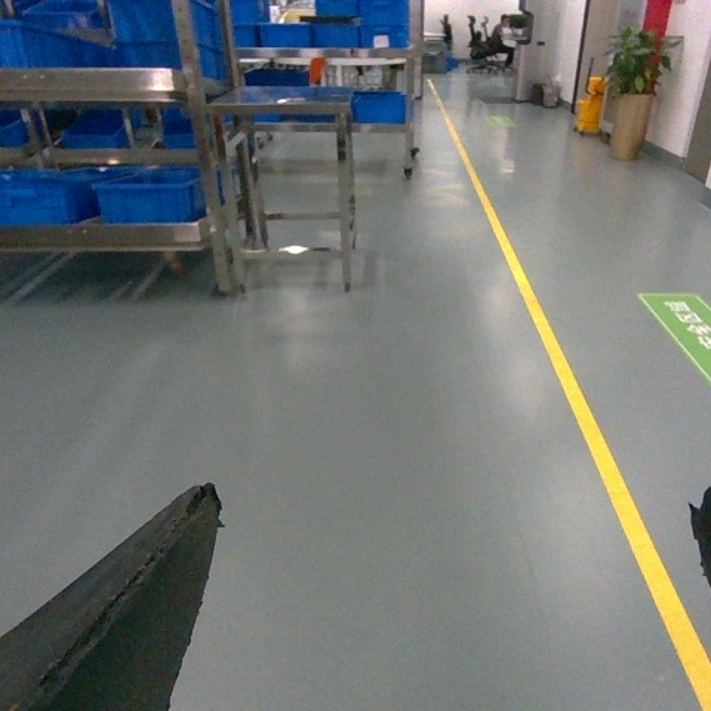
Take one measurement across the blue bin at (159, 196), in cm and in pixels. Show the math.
Physical size ≈ 39.1 cm
Opposite edges: (100, 199), (203, 194)
Size in the image = √((203 - 100)² + (199 - 194)²) = 103 px
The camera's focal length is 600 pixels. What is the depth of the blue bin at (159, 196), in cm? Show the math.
Depth = focal length × physical size / size in the image = 600 × 39.1 / 103 = 227.8 cm
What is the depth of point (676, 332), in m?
2.339
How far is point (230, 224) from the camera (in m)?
2.510
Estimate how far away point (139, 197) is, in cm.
231.0
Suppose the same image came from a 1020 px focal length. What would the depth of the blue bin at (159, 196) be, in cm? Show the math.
Depth = focal length × physical size / size in the image = 1020 × 39.1 / 103 = 387.2 cm
